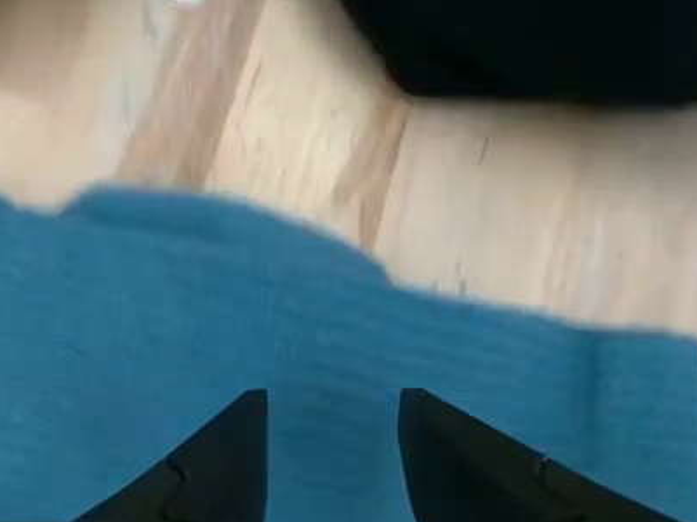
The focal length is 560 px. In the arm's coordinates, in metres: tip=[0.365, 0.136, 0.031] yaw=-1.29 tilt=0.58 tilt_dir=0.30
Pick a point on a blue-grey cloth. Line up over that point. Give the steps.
Blue-grey cloth: at (238, 329)
Going straight down, the gripper lands at: (323, 416)
Error right in the picture ≈ -0.020 m
Error up in the picture ≈ 0.020 m
Picture right, in the arm's axes = (cos(yaw), sin(yaw)) = (cos(-1.29), sin(-1.29)) = (0.277, -0.961)
Picture up, in the arm's axes = (-sin(yaw), cos(yaw)) = (0.961, 0.277)
Move = error right * picture right + error up * picture up = -0.020 * (0.277, -0.961) + 0.020 * (0.961, 0.277) = (0.014, 0.025) m
Target = tip + move = (0.365, 0.136) + (0.014, 0.025) = (0.379, 0.161) m
Length of the move = sqrt(0.014^2 + 0.025^2) = 0.029 m
Lined up already (within 0.02 m)? 0.029 >= 0.02, so no
